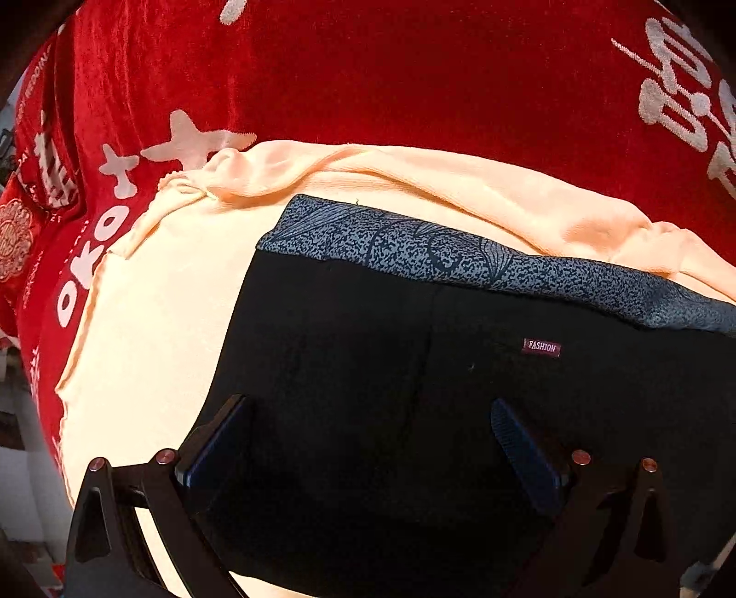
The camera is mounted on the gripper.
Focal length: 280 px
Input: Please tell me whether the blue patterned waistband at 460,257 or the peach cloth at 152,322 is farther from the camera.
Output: The peach cloth.
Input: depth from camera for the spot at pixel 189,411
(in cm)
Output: 14.0 cm.
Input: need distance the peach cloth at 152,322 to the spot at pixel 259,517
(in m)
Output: 0.166 m.
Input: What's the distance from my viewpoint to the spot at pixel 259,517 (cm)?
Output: 9.0 cm.
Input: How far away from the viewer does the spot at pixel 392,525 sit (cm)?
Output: 8.8 cm.
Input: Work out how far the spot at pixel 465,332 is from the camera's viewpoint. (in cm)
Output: 11.7 cm.
